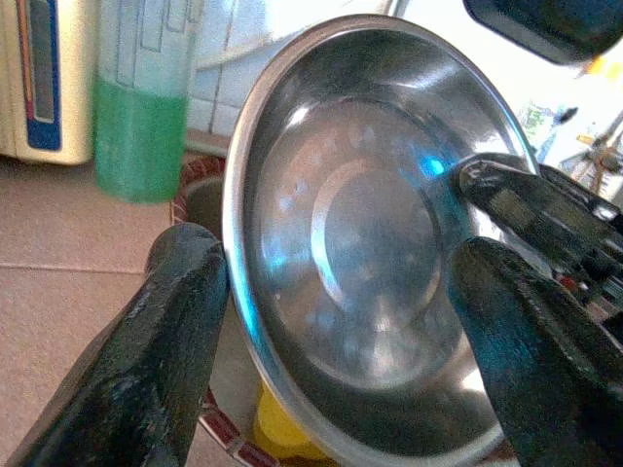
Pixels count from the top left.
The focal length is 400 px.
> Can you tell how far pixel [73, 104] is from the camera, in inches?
9.7 in
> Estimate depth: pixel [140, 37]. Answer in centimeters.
23.3 cm
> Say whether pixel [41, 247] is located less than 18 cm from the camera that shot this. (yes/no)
no
